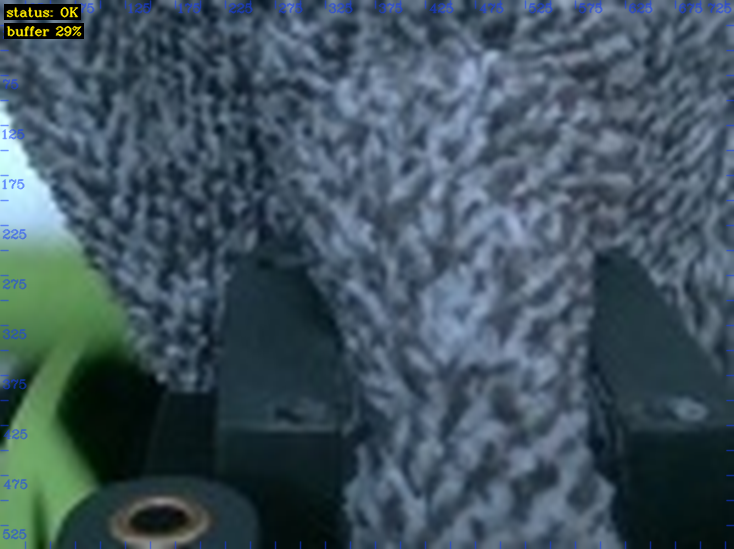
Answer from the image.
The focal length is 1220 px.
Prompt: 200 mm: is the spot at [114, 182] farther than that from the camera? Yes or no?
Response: no

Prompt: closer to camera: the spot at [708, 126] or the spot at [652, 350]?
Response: spot at [652, 350]

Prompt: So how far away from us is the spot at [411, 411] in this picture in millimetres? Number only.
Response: 80

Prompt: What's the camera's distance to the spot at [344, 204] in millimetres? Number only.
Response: 89

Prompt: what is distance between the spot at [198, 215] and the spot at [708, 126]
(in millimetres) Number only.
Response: 75

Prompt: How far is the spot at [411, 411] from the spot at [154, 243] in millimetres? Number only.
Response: 33

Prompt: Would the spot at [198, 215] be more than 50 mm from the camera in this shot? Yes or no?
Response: yes

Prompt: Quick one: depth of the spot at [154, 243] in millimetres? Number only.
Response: 103

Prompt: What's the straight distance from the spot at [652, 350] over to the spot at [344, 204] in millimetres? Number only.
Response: 24

